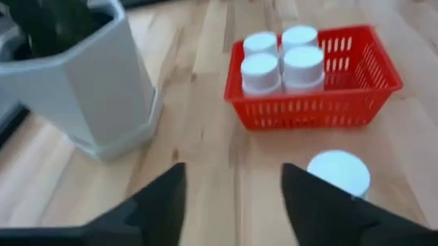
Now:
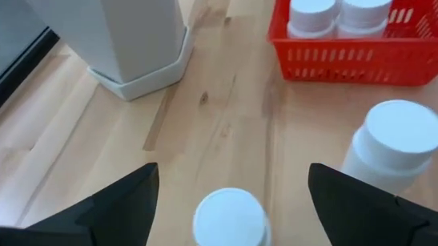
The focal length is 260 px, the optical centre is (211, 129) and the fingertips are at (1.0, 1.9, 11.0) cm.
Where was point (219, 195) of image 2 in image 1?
out of view
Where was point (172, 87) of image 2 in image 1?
[145, 146]
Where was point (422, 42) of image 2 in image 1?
[355, 93]
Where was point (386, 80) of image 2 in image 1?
[334, 123]
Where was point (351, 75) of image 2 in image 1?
[304, 121]
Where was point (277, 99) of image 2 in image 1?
[242, 149]
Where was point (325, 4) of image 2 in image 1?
[269, 66]
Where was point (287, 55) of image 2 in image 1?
[245, 111]
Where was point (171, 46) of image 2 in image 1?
[141, 110]
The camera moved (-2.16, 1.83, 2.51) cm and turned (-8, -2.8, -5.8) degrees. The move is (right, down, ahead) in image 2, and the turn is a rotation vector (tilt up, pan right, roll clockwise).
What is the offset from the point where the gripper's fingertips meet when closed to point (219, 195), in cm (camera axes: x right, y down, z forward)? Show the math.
In image 1: out of view, so can't triangulate
Depth ≈ 15.2 cm
Right of the camera = (x - centre x) * depth / focal length = (219 - 211) * 15.2 / 260 = 0.5 cm
Down from the camera = (y - centre y) * depth / focal length = (195 - 129) * 15.2 / 260 = 3.9 cm
Offset = (right, down, depth) - fingertips = (0.5, 3.9, 15.2) - (1.0, 1.9, 11.0) = (-0.5, 2.0, 4.2) cm
Is that point where the fingertips would close? no
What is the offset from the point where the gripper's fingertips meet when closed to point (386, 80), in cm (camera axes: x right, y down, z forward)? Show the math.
In image 1: (334, 123)
Lens distortion: small
Corrected for the turn = (334, 123) rotated by (8, 2.8, 5.8) degrees = (353, 99)
Disparity in x = 353 - 386 = -33 px
Pixels from centre = 353 - 211 = 142 px
Depth = (focal length * move right - pixels from centre * move ahead) / disparity = (260 * (-2.16) - 142 * 2.51) / (-33) = (-561.6 - 356.42) / (-33) = -918.02 / (-33) = 27.8 cm
Right of the camera ≈ 18.9 cm
Down from the camera ≈ -5.3 cm
Offset = (right, down, depth) - fingertips = (18.9, -5.3, 27.8) - (1.0, 1.9, 11.0) = (17.9, -7.2, 16.8) cm
Is that point where the fingertips would close? no
